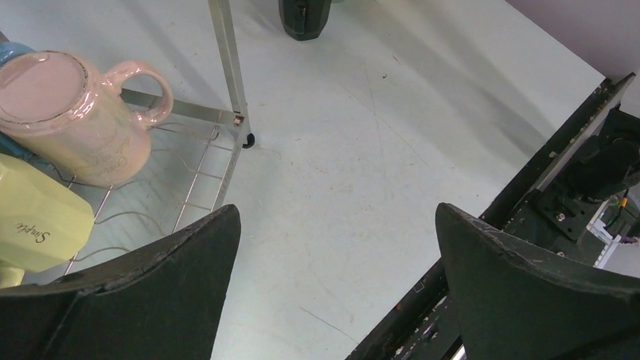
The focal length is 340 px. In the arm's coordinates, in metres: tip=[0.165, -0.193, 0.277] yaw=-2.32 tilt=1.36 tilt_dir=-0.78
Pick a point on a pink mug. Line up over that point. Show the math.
Pink mug: pixel (66, 116)
Where the gripper would land: (301, 293)
Gap right in the image ≈ -0.199 m
Gap up in the image ≈ 0.107 m
Image right, in the arm's axes = (cos(yaw), sin(yaw)) = (cos(-2.32), sin(-2.32)) = (-0.681, -0.732)
Image up, in the arm's axes = (-sin(yaw), cos(yaw)) = (0.732, -0.681)
Move = gap right × image right + gap up × image up = -0.199 × (-0.681, -0.732) + 0.107 × (0.732, -0.681) = (0.214, 0.073) m
Target = tip + move = (0.165, -0.193) + (0.214, 0.073) = (0.379, -0.120) m
Distance to move = √(0.214² + 0.073²) = 0.226 m
Lined up before moving (within 0.02 m)? 0.226 ≥ 0.02, so no
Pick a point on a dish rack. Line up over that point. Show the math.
Dish rack: pixel (146, 208)
Where the gripper would land: (301, 293)
Gap right in the image ≈ -0.188 m
Gap up in the image ≈ 0.091 m
Image right, in the arm's axes = (cos(yaw), sin(yaw)) = (cos(-2.32), sin(-2.32)) = (-0.681, -0.732)
Image up, in the arm's axes = (-sin(yaw), cos(yaw)) = (0.732, -0.681)
Move = gap right × image right + gap up × image up = -0.188 × (-0.681, -0.732) + 0.091 × (0.732, -0.681) = (0.195, 0.076) m
Target = tip + move = (0.165, -0.193) + (0.195, 0.076) = (0.360, -0.117) m
Distance to move = √(0.195² + 0.076²) = 0.209 m
Lined up before moving (within 0.02 m)? 0.209 ≥ 0.02, so no
